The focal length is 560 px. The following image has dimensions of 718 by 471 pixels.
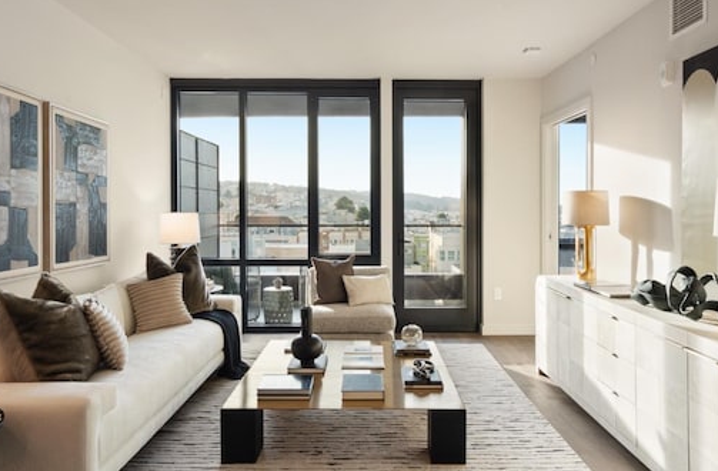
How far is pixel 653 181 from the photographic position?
3751 millimetres

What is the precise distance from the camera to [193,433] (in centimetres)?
328

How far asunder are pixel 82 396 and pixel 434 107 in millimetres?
4841

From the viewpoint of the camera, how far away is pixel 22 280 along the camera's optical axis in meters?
3.30

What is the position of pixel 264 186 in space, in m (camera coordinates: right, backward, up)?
(-1.04, -6.12, 0.54)

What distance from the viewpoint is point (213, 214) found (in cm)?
608

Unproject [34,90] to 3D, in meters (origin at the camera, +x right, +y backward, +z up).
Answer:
(-2.05, -3.49, 0.92)

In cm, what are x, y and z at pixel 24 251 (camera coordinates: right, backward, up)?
(-202, -332, -10)

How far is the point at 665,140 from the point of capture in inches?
142

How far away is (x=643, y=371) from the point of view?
9.24ft

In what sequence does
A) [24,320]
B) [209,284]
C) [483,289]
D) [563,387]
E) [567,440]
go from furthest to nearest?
[483,289], [209,284], [563,387], [567,440], [24,320]

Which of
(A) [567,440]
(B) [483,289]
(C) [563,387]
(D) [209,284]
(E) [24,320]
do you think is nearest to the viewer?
(E) [24,320]

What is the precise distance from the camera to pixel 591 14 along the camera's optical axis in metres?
4.07

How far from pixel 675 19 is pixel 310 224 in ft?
12.4

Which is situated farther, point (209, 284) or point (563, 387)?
point (209, 284)

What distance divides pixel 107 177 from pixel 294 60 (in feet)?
6.63

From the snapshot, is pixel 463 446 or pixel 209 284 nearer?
pixel 463 446

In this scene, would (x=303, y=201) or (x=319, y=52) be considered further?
(x=303, y=201)

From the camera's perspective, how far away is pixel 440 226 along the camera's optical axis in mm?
6141

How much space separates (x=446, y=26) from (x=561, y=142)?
7.16 ft

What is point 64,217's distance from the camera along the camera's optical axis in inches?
148

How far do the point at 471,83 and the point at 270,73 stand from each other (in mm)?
2153

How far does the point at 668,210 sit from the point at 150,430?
3.36 metres
